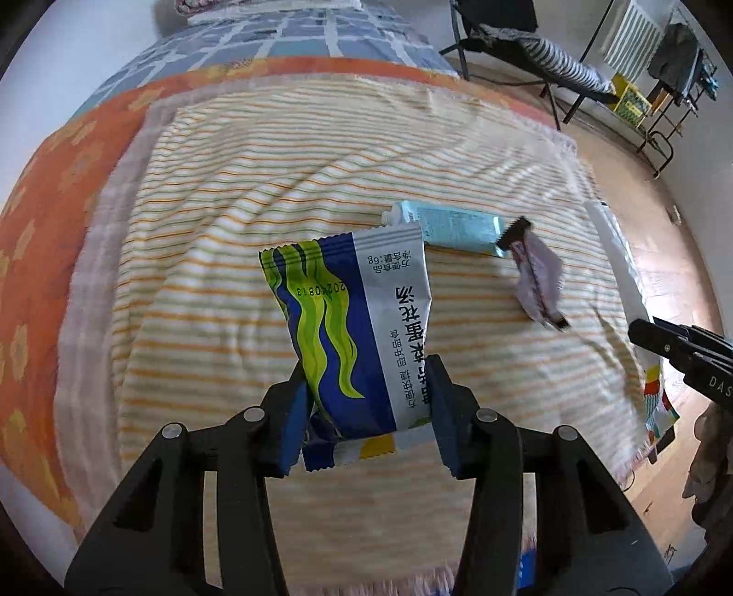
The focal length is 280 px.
1. For this image, determine the depth of the surface at <188, 164>. Give it in millimeters. Leave out the unit.
196
2. At what distance from the camera does the surface at <487, 312> appear in millimeters? Leave out the unit.
189
3. Is the surface at <475, 170> nearer the camera than the surface at <281, 294> is? (yes/no)
no
